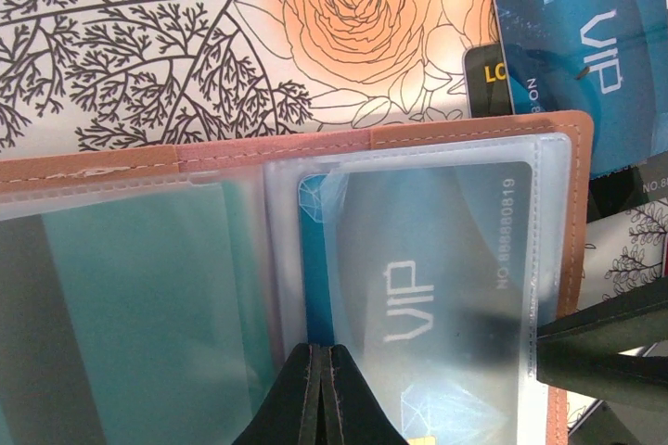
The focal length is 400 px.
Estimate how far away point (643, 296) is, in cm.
9.5
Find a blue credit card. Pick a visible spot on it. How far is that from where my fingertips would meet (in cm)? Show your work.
Where the fingertips would meet: at (322, 366), depth ≈ 9.5 cm
Blue credit card: at (415, 232), depth ≈ 9.0 cm
Ahead = object depth - fingertip depth = 9.0 - 9.5 = -0.5 cm
Right of the fingertips ≈ 2.1 cm
Down from the fingertips ≈ -3.2 cm
Total distance = √(ahead² + right² + down²) = √((-0.5)² + 2.1² + (-3.2)²) = 3.9 cm
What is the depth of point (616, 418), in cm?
13.2
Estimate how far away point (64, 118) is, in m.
0.08
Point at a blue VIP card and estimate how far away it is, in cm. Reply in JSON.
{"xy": [586, 46], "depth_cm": 10.5}
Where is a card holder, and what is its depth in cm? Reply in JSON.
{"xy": [144, 254], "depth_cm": 7.6}
